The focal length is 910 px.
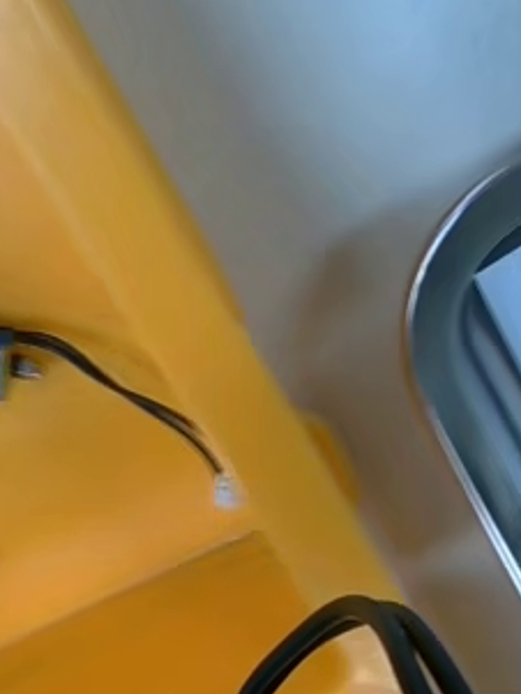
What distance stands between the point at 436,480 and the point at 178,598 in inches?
2.96

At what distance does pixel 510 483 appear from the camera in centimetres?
20.5

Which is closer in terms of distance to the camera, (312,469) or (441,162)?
(312,469)

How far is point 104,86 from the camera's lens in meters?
0.14

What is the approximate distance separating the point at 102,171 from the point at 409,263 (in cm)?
9.7

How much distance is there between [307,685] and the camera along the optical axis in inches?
7.26

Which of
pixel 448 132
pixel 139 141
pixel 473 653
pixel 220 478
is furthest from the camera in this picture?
pixel 473 653

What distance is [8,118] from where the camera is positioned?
0.14m

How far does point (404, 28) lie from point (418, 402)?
8.0 cm

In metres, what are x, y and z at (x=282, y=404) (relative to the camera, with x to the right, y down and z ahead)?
(0.004, 0.010, 0.156)

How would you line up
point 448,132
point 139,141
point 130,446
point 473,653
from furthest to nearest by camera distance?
point 473,653 → point 130,446 → point 448,132 → point 139,141

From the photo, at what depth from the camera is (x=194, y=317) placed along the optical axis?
0.15 m

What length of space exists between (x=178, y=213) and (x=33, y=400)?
0.10 metres

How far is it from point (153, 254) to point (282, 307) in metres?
0.08

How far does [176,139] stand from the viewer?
20.6cm

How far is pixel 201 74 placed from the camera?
20.1 centimetres

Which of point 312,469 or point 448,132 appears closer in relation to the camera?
point 312,469

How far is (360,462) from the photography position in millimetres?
237

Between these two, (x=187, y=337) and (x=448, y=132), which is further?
(x=448, y=132)

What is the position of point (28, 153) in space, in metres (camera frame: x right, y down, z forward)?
(-0.035, -0.029, 0.140)

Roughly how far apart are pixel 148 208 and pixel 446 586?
0.522 feet

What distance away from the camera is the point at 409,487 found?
24.1 centimetres

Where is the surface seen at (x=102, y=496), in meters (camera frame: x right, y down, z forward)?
(-0.042, 0.040, 0.238)
